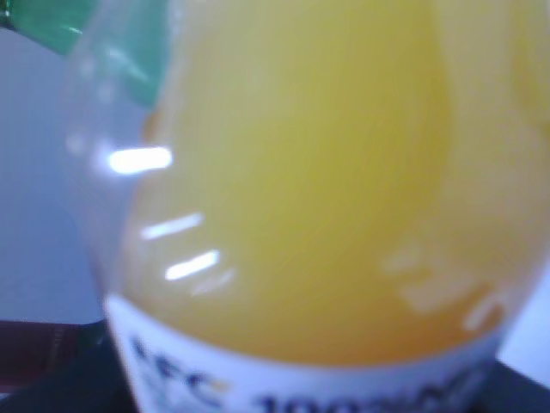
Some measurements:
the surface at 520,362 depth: 17.8 cm
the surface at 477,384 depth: 6.9 cm
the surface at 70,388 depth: 6.7 cm
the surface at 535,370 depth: 17.1 cm
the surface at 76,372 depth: 7.2 cm
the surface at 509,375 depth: 7.2 cm
